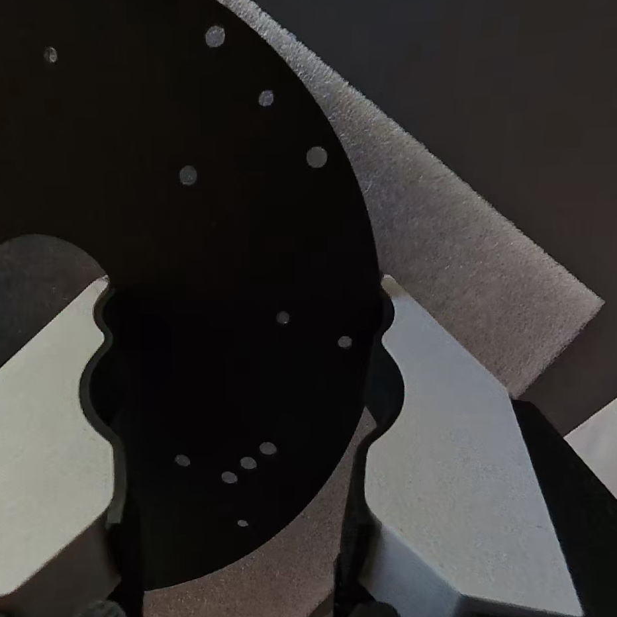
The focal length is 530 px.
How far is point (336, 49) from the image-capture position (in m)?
0.145

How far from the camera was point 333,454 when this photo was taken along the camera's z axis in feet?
0.429

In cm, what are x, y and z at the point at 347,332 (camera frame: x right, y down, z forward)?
(0.8, 0.6, 12.4)

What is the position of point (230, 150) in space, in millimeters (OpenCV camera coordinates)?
(-18, -34, 116)

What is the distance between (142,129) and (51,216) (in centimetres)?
3.0

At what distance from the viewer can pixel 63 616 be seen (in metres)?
0.063

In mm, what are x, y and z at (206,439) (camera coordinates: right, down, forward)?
(-26, 33, 129)

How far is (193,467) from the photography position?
13.0cm

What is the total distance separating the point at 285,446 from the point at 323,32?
0.108m

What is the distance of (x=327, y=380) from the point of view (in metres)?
0.126

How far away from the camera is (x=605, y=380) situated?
168 millimetres

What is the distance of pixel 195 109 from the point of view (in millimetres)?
114

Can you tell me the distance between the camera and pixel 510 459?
0.083 m

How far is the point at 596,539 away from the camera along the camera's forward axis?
72 mm
